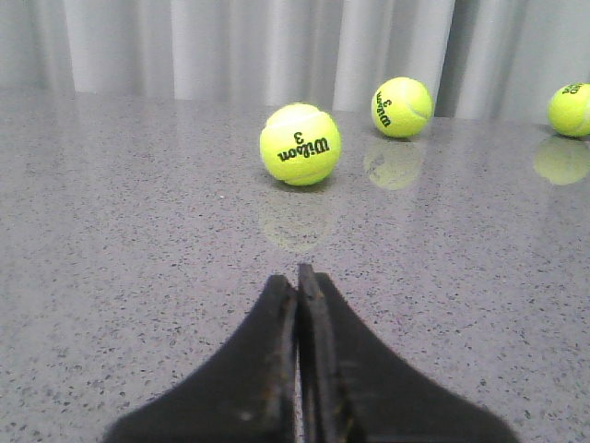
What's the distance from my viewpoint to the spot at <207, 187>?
378 mm
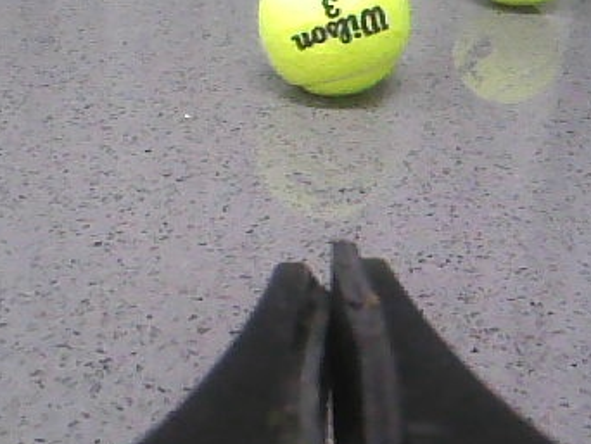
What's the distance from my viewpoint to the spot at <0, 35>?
445 mm
